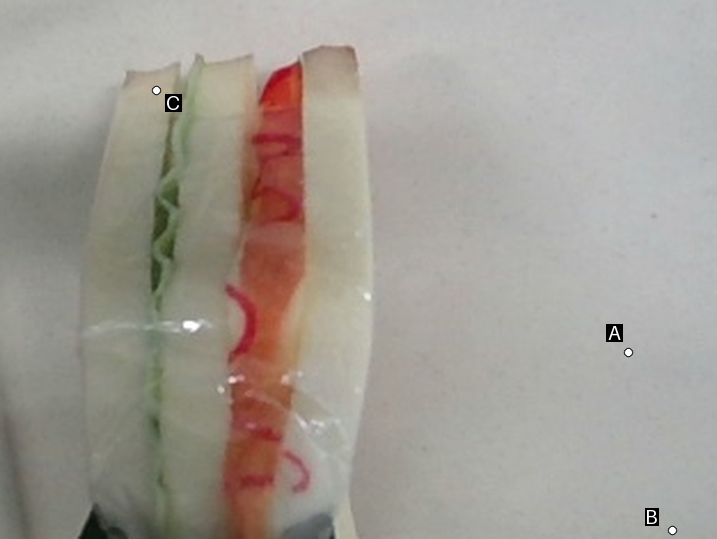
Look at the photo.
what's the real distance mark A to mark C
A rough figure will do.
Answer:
I get 14 cm.
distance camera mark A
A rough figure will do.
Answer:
It's roughly 23 cm from the lens.
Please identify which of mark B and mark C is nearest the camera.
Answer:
It's mark C.
